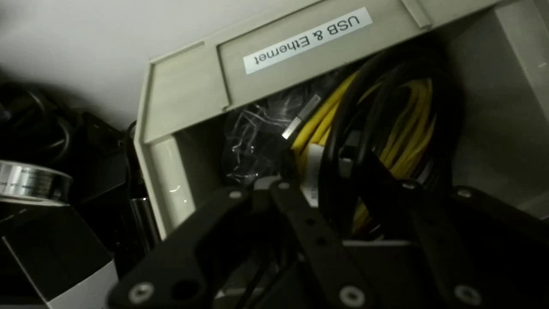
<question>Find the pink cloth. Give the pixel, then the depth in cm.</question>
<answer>Not found.</answer>
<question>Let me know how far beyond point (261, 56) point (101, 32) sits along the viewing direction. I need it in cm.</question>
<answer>Roughly 3.7 cm.</answer>
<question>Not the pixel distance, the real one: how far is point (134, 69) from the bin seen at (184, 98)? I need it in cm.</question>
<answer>Roughly 9.3 cm.</answer>
